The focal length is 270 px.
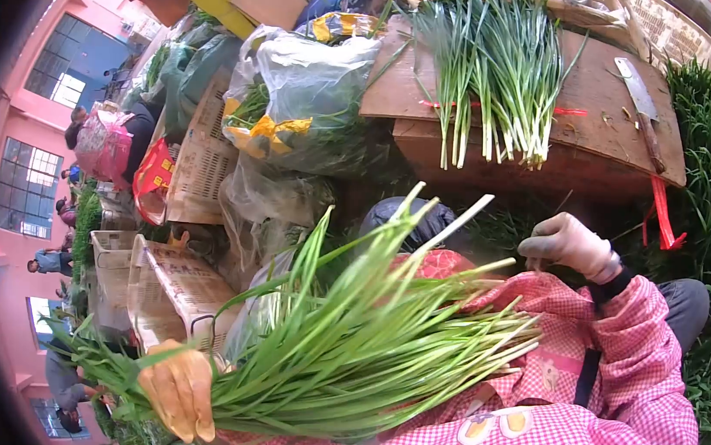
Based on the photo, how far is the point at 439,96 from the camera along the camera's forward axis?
0.446m

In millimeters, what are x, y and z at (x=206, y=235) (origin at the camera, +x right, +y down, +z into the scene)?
(-698, 60, 1100)

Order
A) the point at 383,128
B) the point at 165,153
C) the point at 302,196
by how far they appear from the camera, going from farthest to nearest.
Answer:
the point at 165,153
the point at 302,196
the point at 383,128

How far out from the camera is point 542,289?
14.74 inches

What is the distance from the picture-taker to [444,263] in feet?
1.068

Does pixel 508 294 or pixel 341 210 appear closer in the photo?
pixel 508 294

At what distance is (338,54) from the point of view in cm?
44.1

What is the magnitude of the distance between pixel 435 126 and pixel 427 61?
16.3 centimetres

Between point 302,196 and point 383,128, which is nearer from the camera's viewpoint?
point 383,128

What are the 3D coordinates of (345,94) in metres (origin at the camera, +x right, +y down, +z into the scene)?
(-0.026, -0.288, 0.554)

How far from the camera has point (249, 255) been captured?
0.898 meters

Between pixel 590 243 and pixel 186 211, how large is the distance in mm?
1114

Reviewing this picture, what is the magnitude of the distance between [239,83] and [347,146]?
0.395m

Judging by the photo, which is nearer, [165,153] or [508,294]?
[508,294]

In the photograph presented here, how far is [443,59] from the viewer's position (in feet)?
1.435

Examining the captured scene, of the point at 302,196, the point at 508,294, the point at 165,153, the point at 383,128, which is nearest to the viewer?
the point at 508,294

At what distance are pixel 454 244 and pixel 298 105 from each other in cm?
50.3

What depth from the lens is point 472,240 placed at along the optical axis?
0.633 m

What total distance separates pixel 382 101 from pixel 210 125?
71.3 centimetres

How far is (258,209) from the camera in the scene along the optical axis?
2.351ft

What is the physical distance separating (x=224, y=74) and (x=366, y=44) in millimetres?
626

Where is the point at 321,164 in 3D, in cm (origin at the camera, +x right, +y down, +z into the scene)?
(-9.3, -15.3, 69.6)

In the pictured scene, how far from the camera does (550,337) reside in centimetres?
27.0
